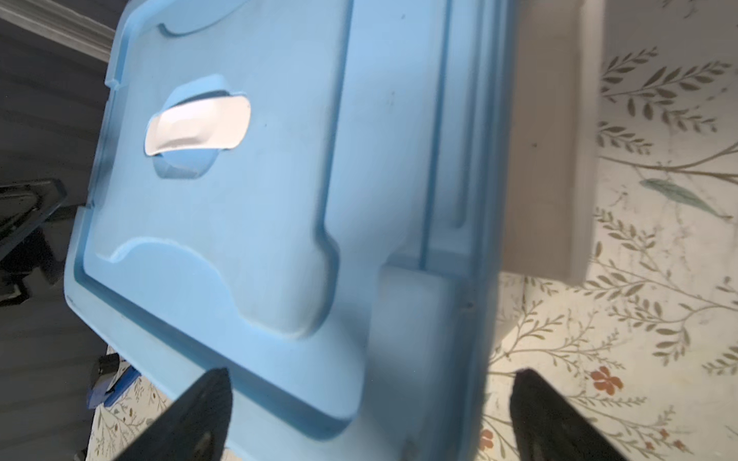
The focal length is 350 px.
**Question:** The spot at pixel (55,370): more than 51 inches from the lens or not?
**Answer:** No

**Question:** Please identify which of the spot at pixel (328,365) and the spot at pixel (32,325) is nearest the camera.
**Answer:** The spot at pixel (328,365)

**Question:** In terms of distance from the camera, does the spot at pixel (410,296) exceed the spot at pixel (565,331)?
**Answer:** No

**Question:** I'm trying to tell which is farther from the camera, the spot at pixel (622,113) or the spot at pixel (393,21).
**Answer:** The spot at pixel (622,113)

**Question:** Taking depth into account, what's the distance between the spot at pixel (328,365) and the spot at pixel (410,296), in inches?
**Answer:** ~1.5 inches

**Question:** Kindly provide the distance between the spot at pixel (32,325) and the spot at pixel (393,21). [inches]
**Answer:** ~32.3 inches

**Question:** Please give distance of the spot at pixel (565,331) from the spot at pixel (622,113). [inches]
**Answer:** ~5.3 inches

